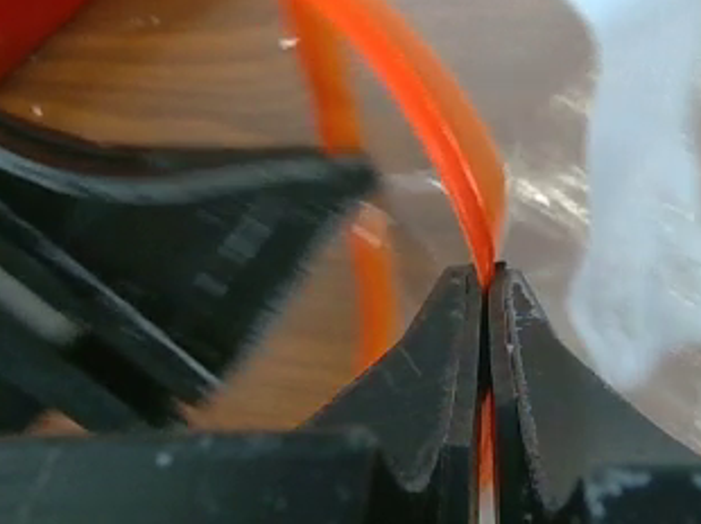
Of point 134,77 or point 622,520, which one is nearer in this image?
point 622,520

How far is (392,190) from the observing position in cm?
35.0

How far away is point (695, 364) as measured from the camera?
0.290m

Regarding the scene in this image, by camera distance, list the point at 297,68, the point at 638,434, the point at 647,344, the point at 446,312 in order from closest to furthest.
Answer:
1. the point at 638,434
2. the point at 446,312
3. the point at 647,344
4. the point at 297,68

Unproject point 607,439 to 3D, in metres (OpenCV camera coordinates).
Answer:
(0.023, 0.016, 0.080)

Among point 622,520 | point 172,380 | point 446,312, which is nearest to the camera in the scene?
point 622,520

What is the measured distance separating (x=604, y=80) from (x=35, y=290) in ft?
0.633

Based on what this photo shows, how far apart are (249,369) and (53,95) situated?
166mm

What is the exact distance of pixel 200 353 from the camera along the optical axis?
251 mm

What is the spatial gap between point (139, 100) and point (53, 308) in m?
0.219

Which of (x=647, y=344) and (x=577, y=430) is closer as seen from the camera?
(x=577, y=430)

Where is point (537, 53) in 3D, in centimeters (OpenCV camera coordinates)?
(6.8, -7.6, 31.5)

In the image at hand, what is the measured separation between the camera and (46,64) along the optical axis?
44.8 cm

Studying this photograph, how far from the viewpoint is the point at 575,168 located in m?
0.306

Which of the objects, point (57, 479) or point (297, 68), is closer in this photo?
point (57, 479)

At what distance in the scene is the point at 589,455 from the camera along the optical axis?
0.250ft

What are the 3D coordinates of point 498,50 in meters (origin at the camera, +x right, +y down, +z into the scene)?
(0.055, -0.079, 0.322)

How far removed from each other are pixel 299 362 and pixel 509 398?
0.991ft

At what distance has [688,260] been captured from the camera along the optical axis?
0.944ft

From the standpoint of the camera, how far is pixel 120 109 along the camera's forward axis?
1.398ft

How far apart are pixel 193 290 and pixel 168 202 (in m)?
0.026

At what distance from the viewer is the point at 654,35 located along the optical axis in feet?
0.949

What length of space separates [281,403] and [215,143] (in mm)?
116
